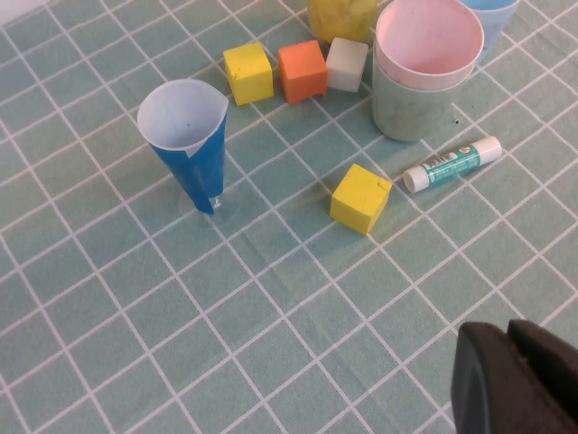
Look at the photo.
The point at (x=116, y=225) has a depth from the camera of 17.7 inches.
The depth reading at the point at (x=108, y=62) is 20.6 inches.
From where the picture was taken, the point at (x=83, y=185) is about 18.4 inches away.
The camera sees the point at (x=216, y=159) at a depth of 14.7 inches.
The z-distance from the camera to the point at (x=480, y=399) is 3.8 inches.
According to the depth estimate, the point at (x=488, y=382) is 3.6 inches from the camera.
